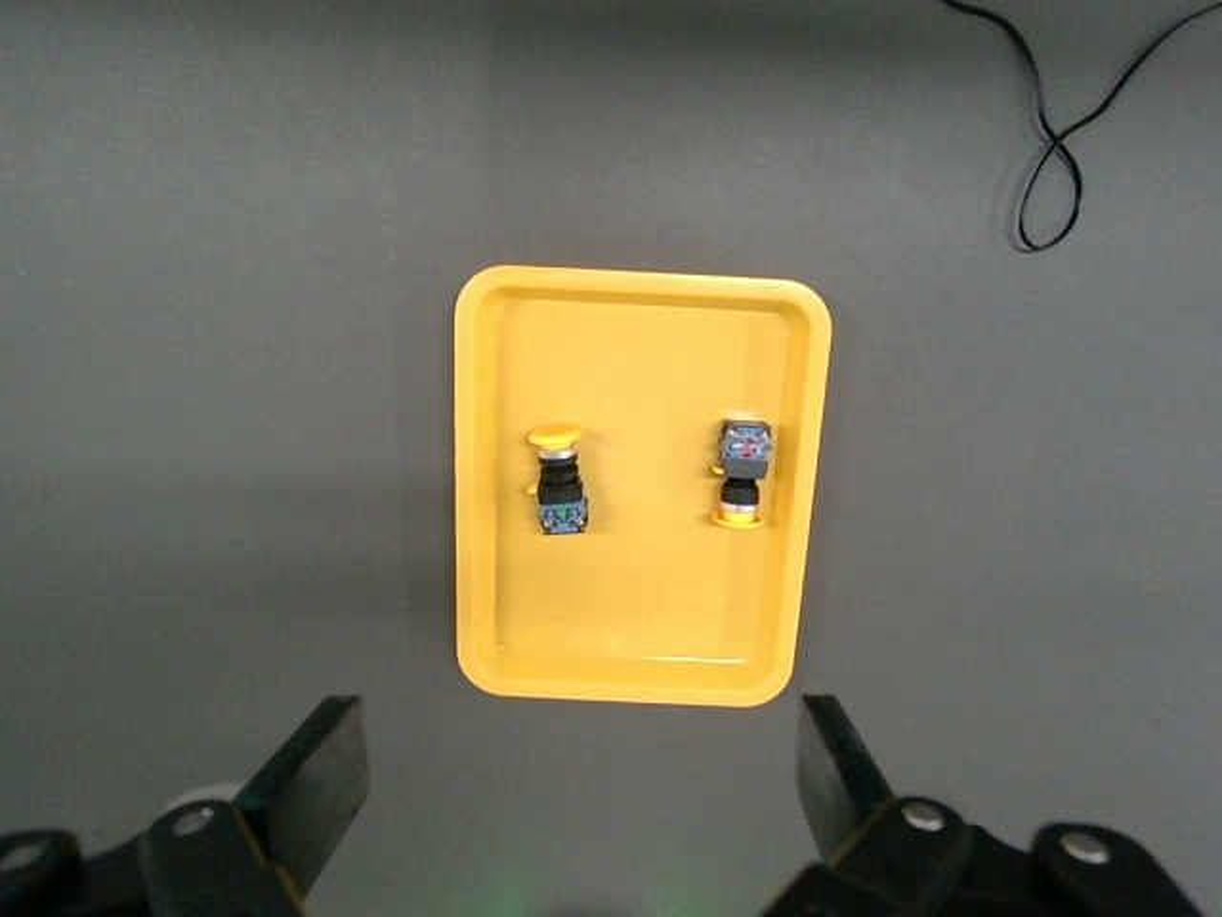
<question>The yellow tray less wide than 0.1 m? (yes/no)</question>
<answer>no</answer>
